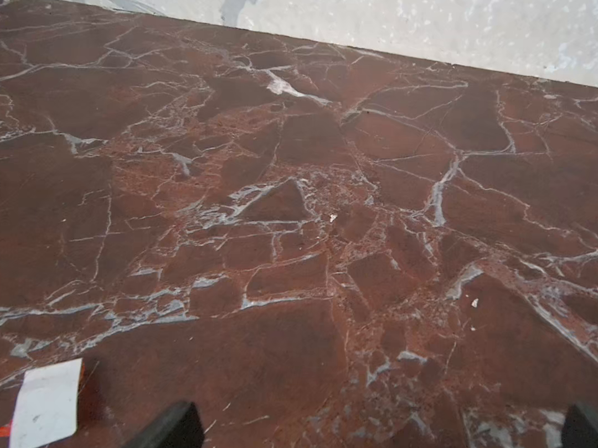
> Tell me by how much point <310, 78> is farther from the camera than point <421, 212>. No need to be exact. Answer in a sentence.
It's 5 inches farther away.
> between point <304, 173> and point <513, 68> which is further from camera
Tell me briefly.
Point <513, 68>.
> How far off is point <25, 270> from whoever took this picture? No need to be exact. Answer in a sentence.
The camera is 10 inches from point <25, 270>.
> How far into the scene is point <13, 69>, counting from the camera? No need to be exact. Answer in a sentence.
The depth is 16 inches.
> How far into the scene is point <400, 136>, counting from the camera? No need to be exact. Tell me briefly.
Looks like 12 inches.
